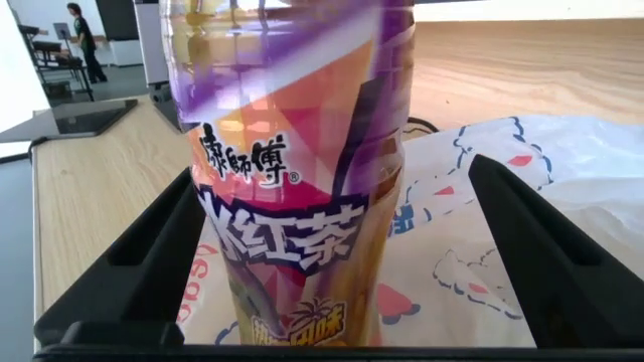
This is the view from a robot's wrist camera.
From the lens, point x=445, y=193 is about 24.7 cm away.
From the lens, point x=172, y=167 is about 32.6 cm away.
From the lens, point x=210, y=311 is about 16.0 cm away.
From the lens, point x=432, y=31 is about 37.6 cm away.
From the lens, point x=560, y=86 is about 30.3 cm away.
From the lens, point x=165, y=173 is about 31.5 cm away.
